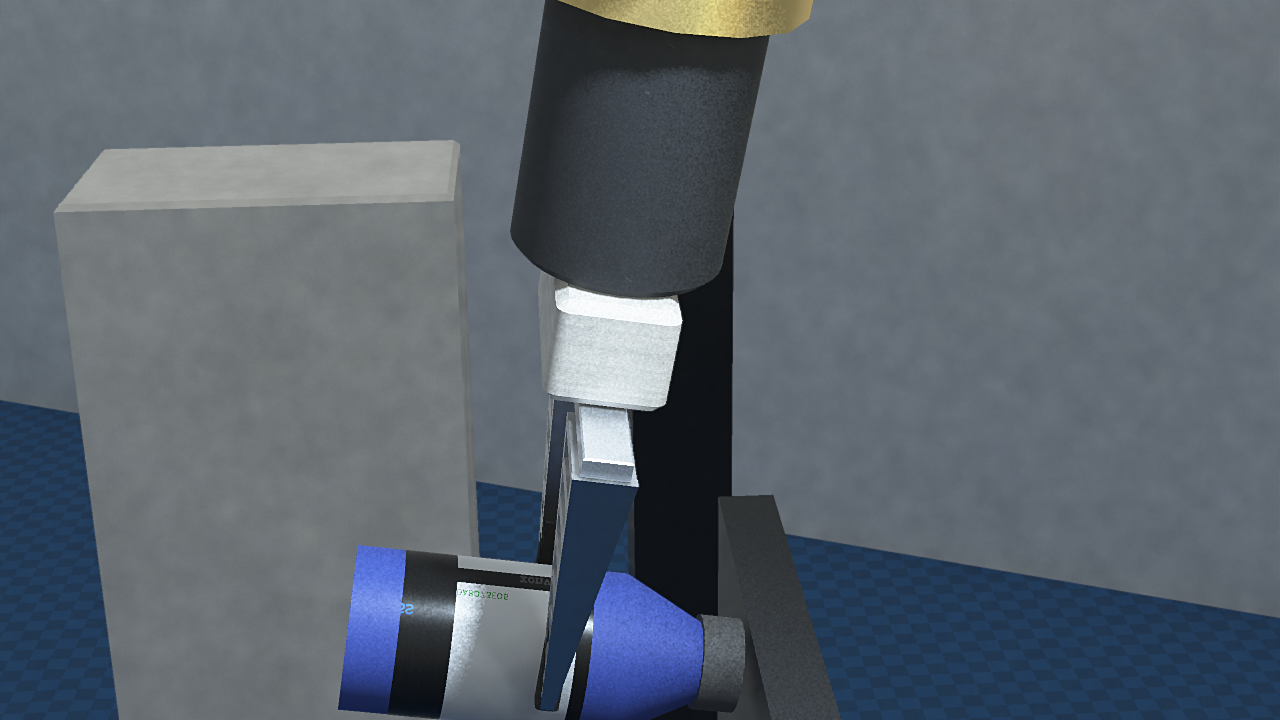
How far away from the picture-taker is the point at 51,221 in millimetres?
3017

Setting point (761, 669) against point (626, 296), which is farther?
point (761, 669)

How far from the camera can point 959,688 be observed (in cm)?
228.5

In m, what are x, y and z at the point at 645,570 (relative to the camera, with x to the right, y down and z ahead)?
(0.004, 0.154, 1.369)

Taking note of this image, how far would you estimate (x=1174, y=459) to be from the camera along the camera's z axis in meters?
2.42

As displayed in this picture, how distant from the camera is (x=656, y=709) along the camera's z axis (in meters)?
0.58

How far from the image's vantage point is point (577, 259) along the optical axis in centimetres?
49.8

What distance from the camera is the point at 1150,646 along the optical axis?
2.38 m

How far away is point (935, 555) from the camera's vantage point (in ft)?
8.54

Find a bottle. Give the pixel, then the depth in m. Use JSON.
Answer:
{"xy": [495, 639], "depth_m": 0.561}

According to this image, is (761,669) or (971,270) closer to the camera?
(761,669)

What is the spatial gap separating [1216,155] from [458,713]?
6.216ft

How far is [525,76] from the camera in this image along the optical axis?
2597mm

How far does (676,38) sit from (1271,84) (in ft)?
6.28

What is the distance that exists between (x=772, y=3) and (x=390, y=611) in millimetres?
217

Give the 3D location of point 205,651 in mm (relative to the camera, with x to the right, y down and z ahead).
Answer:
(-297, 199, 1277)
